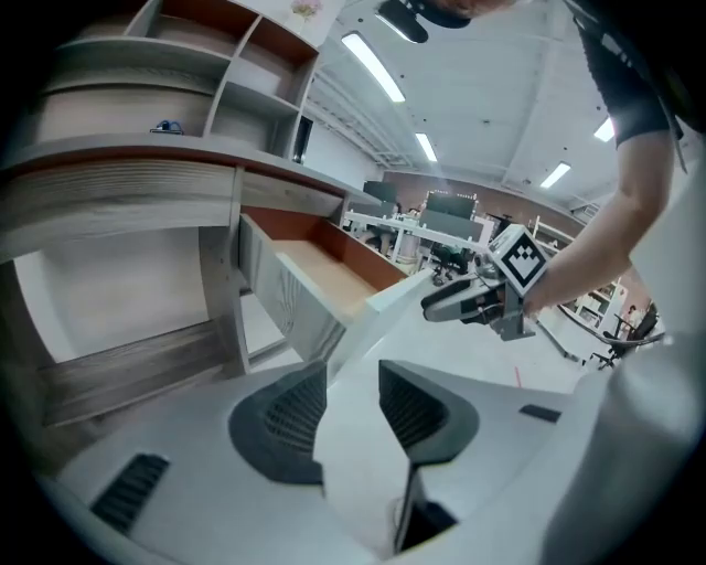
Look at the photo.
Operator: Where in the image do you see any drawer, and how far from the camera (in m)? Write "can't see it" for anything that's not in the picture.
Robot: column 320, row 277, 0.25m
